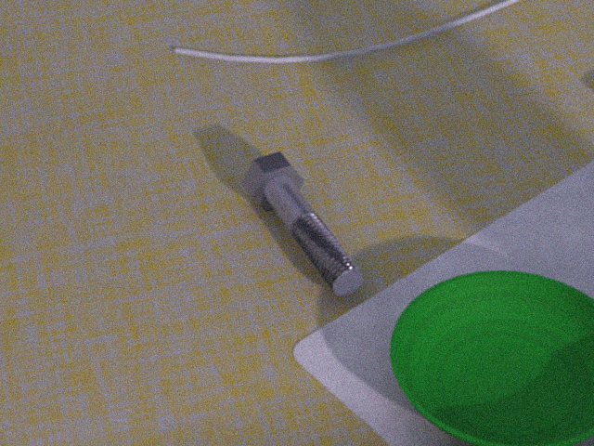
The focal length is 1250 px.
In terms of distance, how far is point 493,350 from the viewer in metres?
0.688

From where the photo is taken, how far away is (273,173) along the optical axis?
769mm

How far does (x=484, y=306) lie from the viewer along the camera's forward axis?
0.701 meters

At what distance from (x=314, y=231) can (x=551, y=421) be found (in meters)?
0.177

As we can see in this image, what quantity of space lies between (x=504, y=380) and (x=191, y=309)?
18.3cm

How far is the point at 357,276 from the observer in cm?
71.4

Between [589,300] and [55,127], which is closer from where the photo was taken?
[589,300]

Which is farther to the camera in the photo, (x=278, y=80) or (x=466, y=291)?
(x=278, y=80)

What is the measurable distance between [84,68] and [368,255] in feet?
0.931

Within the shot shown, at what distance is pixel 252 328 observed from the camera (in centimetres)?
71.1

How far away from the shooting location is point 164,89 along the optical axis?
888 mm

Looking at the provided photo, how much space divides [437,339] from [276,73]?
28.8 centimetres

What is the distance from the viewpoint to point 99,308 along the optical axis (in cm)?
72.5

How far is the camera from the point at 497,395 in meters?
0.664

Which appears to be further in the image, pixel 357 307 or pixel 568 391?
pixel 357 307

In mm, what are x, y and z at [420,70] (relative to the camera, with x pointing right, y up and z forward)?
(89, 110, 901)

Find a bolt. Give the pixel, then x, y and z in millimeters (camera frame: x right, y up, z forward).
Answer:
[301,220], at (2, 1, 745)

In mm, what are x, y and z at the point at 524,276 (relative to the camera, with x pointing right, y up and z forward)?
(127, -30, 698)
